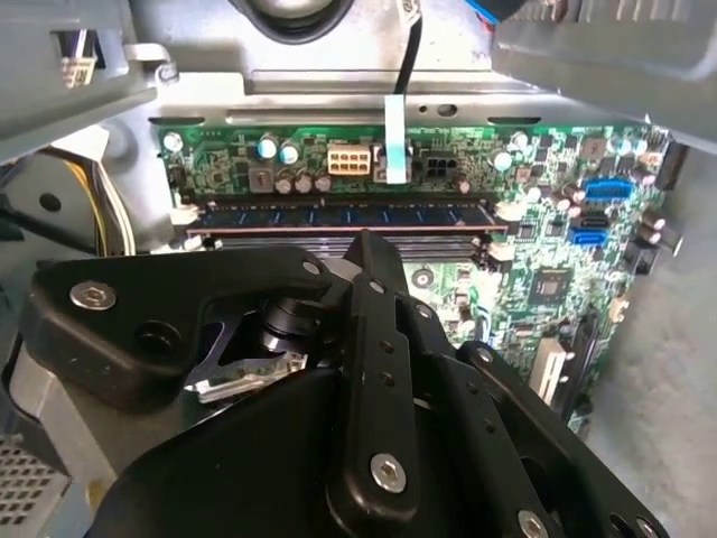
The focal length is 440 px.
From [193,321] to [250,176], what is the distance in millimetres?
135

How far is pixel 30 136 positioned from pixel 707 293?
0.864ft

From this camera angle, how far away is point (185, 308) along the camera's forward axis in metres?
0.08

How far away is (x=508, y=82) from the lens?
0.20 m

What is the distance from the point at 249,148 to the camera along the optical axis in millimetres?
201

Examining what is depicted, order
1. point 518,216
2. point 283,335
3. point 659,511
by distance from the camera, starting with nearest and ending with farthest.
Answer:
point 283,335
point 518,216
point 659,511

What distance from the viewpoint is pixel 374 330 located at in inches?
3.76

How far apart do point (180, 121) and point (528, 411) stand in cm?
18.3

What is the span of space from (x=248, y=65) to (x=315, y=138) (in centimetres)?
4.4

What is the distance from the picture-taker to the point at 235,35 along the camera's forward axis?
0.19 m

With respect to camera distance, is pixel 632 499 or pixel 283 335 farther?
pixel 283 335

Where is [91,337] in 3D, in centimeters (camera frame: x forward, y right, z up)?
(6.3, -3.8, -1.0)

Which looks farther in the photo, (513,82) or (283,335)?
(513,82)

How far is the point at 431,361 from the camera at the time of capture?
98 millimetres

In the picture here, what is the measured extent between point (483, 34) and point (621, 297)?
16.2cm

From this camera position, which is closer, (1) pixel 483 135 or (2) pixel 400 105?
(2) pixel 400 105

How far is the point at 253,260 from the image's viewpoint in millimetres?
102

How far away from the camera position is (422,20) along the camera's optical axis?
190 mm

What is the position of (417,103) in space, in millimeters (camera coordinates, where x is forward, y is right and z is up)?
(203, 27, 76)

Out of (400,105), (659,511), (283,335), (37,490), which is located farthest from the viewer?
(659,511)

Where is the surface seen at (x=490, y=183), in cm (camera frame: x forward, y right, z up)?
(21.3, 6.4, 4.1)

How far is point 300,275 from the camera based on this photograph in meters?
0.11

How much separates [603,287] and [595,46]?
0.17 metres
